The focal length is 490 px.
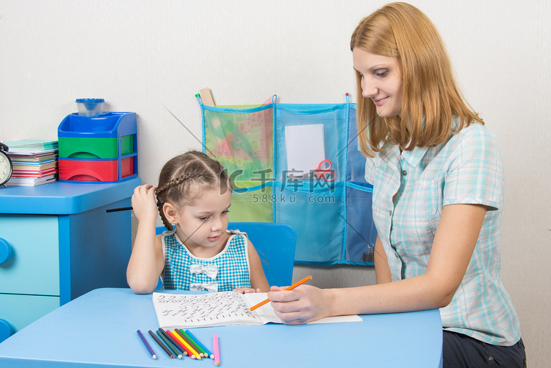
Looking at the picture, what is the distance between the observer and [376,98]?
115 cm

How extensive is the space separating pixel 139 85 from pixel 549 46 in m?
1.33

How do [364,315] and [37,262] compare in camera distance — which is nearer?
[364,315]

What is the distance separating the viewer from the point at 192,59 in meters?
1.67

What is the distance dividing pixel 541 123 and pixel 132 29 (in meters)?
1.37

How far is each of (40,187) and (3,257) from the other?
10.1 inches

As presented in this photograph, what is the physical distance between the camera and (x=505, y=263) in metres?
1.59

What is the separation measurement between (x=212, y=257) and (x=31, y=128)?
96 centimetres

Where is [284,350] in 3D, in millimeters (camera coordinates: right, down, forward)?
(14, 256, 750)

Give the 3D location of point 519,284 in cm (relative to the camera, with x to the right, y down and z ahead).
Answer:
(79, 33, 159)

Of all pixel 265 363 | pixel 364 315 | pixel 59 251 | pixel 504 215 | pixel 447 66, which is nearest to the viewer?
pixel 265 363

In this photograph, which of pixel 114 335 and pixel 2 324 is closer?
pixel 114 335

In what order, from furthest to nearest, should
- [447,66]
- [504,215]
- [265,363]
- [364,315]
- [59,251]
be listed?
[504,215]
[59,251]
[447,66]
[364,315]
[265,363]

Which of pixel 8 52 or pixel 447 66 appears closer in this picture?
pixel 447 66

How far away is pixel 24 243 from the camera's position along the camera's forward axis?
1329mm

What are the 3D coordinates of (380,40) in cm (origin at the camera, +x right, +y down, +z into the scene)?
(23, -32, 108)

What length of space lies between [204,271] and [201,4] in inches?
35.8

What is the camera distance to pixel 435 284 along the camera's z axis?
3.03ft

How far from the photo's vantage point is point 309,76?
161 centimetres

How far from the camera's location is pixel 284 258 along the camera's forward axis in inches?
56.1

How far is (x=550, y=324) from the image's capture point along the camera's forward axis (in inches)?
62.7

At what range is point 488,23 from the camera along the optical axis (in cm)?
149

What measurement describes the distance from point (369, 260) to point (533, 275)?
1.73 ft
